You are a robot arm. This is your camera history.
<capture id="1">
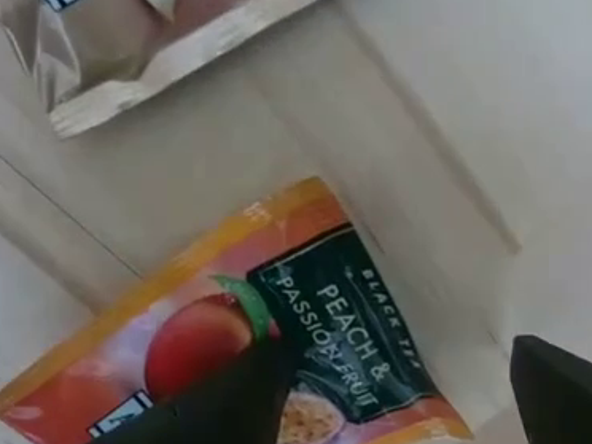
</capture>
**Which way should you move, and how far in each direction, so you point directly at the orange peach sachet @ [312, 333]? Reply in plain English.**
For a straight-on approach to the orange peach sachet @ [312, 333], shift the end effector 16 millimetres left and 13 millimetres up.

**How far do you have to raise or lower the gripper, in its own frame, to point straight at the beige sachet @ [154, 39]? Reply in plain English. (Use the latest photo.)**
Viewed through the wrist-mounted camera, the beige sachet @ [154, 39] is displaced vertically from the gripper's boresight by 59 millimetres up.

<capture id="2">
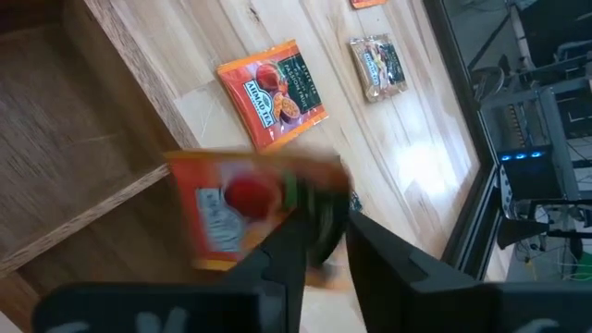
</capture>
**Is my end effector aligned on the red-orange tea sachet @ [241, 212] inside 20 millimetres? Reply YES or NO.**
NO

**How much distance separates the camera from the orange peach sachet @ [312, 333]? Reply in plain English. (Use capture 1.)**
Along the camera's viewing axis, the orange peach sachet @ [312, 333] is 88 millimetres out.

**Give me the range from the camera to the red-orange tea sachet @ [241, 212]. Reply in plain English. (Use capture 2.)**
The depth of the red-orange tea sachet @ [241, 212] is 114 millimetres.

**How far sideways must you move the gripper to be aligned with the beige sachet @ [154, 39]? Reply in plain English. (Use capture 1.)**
With respect to the gripper tips, the lateral displacement of the beige sachet @ [154, 39] is 36 millimetres left.

